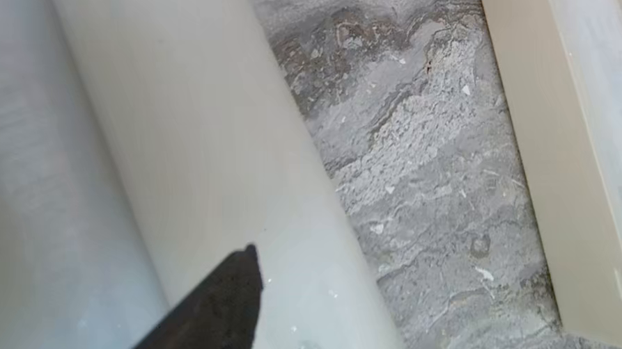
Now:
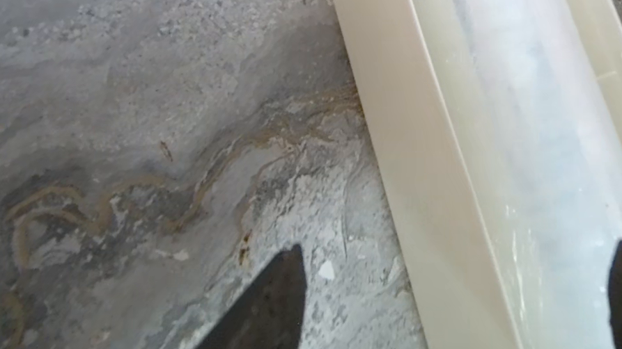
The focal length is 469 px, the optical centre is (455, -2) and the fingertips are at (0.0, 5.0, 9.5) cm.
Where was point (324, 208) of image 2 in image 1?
[465, 60]
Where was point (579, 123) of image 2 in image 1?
[611, 37]
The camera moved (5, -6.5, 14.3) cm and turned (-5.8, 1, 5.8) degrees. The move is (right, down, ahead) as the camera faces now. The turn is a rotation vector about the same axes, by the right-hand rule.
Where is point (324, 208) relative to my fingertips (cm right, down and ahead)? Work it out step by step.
Same point in image 1: (465, 60)
Lens distortion: small
With the camera's turn undone = (465, 60) rotated by (5.8, -1, -5.8) degrees = (461, 11)
Shift in y = 11 - 208 = -197 px
Pixels from centre = 11 - (-2) = 13 px
Depth = (focal length * move down - pixels from centre * move ahead) / shift = (469 * (-6.5) - 13 * 14.3) / (-197) = (-3048.5 - 185.9) / (-197) = -3234.4 / (-197) = 16.4 cm
Right of the camera ~ -4.6 cm
Down from the camera ~ 6.9 cm
Offset = (right, down, depth) - fingertips = (-4.6, 6.9, 16.4) - (0.0, 5.0, 9.5) = (-4.6, 1.9, 6.9) cm
Between the fingers? no
